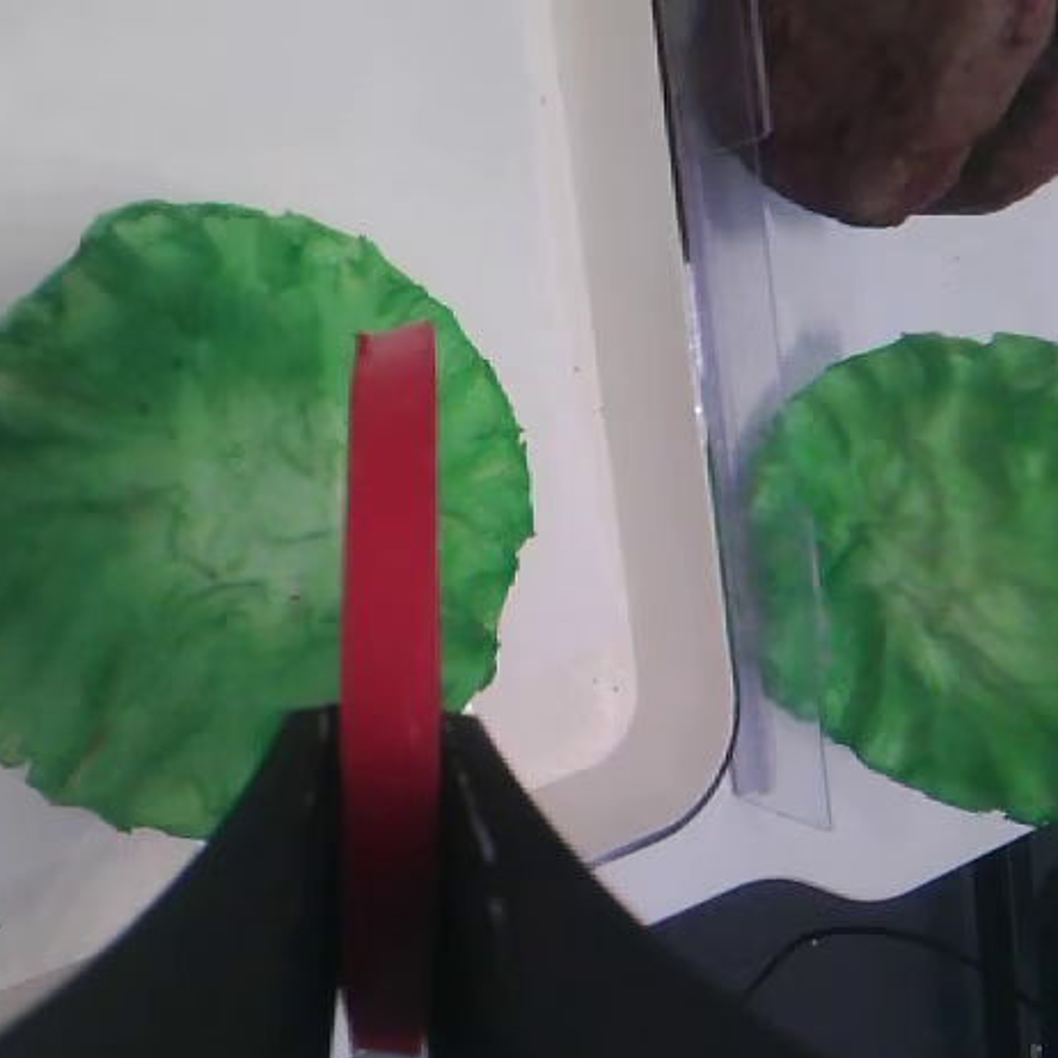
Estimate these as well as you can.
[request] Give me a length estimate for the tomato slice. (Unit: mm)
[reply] Roughly 70 millimetres.
